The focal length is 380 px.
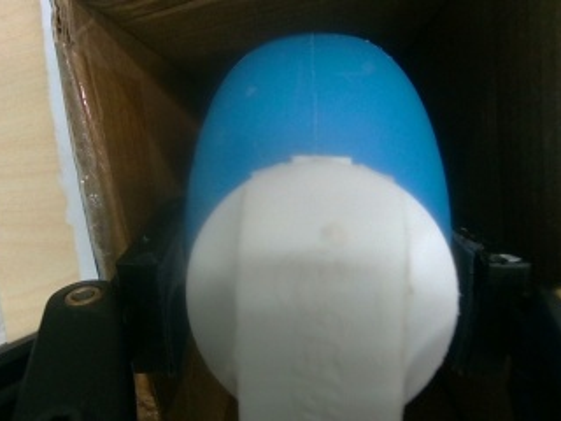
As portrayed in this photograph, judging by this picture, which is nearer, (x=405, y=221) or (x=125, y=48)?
(x=405, y=221)

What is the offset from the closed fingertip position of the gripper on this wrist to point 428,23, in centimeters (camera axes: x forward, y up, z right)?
(1.8, 7.0, 4.4)

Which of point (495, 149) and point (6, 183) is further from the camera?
point (6, 183)

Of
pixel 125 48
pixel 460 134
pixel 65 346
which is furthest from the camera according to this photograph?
pixel 460 134

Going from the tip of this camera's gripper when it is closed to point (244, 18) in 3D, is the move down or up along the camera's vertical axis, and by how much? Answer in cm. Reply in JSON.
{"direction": "up", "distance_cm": 4.9}

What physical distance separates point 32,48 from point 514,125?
298mm

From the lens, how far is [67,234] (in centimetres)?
26.7

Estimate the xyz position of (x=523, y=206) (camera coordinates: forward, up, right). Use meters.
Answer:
(0.089, 0.001, 0.056)

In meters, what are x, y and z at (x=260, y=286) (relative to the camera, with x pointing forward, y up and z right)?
(0.060, -0.012, -0.003)

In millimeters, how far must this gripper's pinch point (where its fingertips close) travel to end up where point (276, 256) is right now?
52

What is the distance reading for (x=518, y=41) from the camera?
0.272ft

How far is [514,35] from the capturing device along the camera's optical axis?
0.084m

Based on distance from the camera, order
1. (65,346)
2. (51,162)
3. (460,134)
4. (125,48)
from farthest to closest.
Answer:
(51,162) → (460,134) → (125,48) → (65,346)

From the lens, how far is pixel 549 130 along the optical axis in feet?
0.249

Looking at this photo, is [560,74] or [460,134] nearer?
[560,74]

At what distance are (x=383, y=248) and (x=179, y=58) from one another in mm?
92

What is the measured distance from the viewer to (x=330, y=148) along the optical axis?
0.241ft

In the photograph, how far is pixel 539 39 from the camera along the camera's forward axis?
0.076 metres

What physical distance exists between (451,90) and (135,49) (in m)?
0.095

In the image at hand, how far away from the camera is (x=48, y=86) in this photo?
0.845ft

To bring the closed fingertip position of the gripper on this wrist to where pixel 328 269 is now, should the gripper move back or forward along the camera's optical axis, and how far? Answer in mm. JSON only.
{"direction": "back", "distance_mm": 53}

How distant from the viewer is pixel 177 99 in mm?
127

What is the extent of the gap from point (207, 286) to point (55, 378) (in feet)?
0.086

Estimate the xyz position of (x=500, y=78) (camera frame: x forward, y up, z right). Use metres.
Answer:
(0.092, 0.031, 0.052)

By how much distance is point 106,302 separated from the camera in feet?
0.228

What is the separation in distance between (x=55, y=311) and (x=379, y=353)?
0.186 ft

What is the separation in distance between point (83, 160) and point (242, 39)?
0.048 metres
